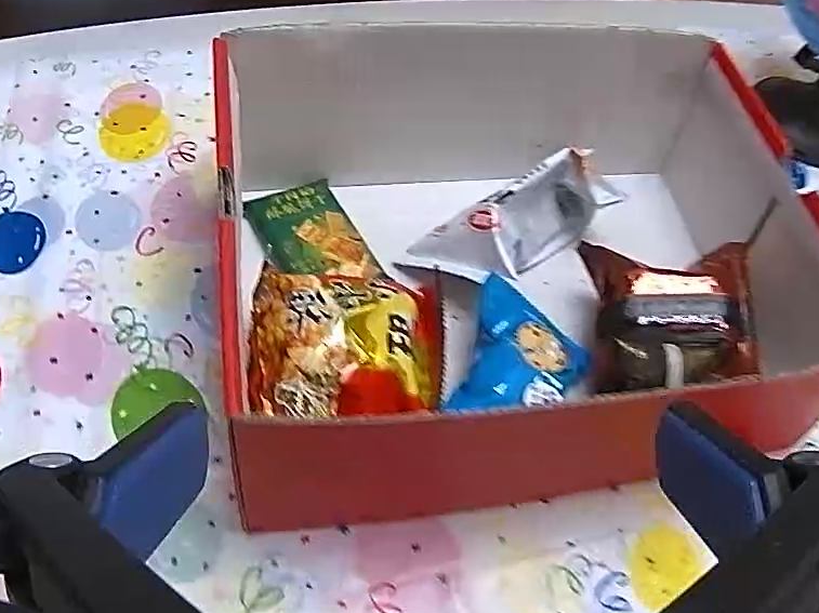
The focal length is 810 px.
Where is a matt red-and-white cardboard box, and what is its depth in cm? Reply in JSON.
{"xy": [414, 121], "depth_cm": 44.0}
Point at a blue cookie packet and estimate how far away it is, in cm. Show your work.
Pixel: (523, 360)
Endpoints: (476, 344), (579, 379)
Size in the image = √((579 - 476)² + (379 - 344)²) = 109 px
Real size ≈ 4.9 cm
Distance from the camera = focal length · real size / size in the image = 810 · 4.9 / 109 = 36.4 cm
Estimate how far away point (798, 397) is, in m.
0.31
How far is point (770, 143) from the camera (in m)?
0.39
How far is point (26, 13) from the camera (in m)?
1.75
